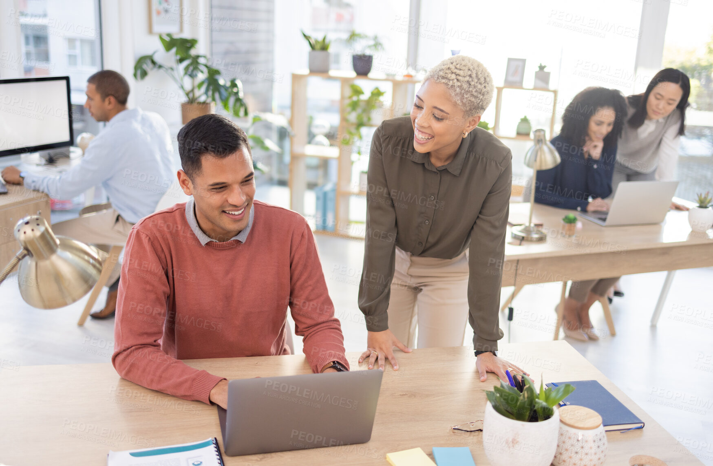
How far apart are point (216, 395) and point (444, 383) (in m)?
0.55

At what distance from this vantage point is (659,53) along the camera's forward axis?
464cm

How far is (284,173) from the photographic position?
5.82 m

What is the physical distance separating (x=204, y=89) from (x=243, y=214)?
4074 millimetres

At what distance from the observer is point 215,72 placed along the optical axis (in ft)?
13.9

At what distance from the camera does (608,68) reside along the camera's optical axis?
15.5ft

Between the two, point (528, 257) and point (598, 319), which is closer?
point (528, 257)

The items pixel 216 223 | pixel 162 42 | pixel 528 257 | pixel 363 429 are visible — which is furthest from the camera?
pixel 162 42

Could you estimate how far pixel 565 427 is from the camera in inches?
46.5

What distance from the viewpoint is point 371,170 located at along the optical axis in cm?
178

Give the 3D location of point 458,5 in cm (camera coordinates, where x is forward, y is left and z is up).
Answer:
(482, -82, 183)

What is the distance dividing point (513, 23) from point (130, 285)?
4103mm

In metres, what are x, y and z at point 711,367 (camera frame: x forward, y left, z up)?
(3.14, -1.86, -0.71)

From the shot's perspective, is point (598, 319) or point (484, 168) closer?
point (484, 168)

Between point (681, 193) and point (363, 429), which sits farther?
point (681, 193)

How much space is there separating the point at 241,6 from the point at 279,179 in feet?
5.28

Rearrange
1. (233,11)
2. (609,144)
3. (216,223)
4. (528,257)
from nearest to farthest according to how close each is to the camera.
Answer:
1. (216,223)
2. (528,257)
3. (609,144)
4. (233,11)

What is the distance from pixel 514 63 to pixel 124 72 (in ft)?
9.15

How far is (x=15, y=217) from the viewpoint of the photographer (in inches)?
116

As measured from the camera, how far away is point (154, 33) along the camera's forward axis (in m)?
4.46

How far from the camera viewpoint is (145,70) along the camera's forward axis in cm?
416

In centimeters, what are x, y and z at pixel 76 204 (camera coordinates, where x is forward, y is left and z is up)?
(450, 210, 22)

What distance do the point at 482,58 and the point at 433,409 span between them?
400 centimetres
